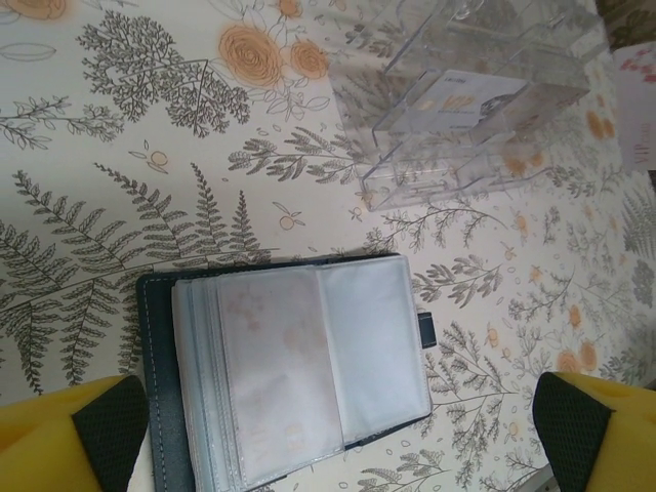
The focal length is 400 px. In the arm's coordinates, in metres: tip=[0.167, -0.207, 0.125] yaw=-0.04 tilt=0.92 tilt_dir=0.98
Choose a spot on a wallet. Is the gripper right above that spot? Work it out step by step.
Wallet: at (299, 368)
Where the gripper would land: (209, 381)
Gap right in the image ≈ 0.044 m
Gap up in the image ≈ 0.005 m
Image right, in the arm's axes = (cos(yaw), sin(yaw)) = (cos(-0.04), sin(-0.04)) = (0.999, -0.040)
Image up, in the arm's axes = (-sin(yaw), cos(yaw)) = (0.040, 0.999)
Move = gap right × image right + gap up × image up = 0.044 × (0.999, -0.040) + 0.005 × (0.040, 0.999) = (0.044, 0.003) m
Target = tip + move = (0.167, -0.207) + (0.044, 0.003) = (0.211, -0.204) m
Distance to move = √(0.044² + 0.003²) = 0.044 m
Lined up (within 0.02 m)? 0.044 ≥ 0.02, so no
